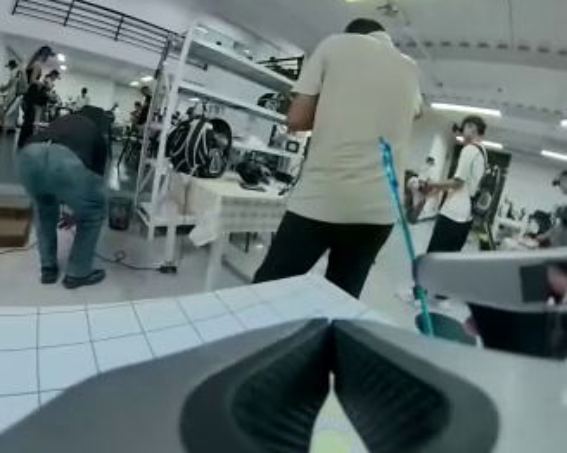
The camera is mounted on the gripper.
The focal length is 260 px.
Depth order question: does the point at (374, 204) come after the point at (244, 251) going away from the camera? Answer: nope
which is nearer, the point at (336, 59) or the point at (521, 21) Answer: The point at (336, 59) is closer to the camera.
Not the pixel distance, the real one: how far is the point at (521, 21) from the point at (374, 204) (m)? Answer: Best guess: 2.74 meters.
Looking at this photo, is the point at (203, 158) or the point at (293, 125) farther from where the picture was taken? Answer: Farther: the point at (203, 158)
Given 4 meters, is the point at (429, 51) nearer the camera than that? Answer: yep
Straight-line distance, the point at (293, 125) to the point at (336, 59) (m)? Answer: ~0.27 meters
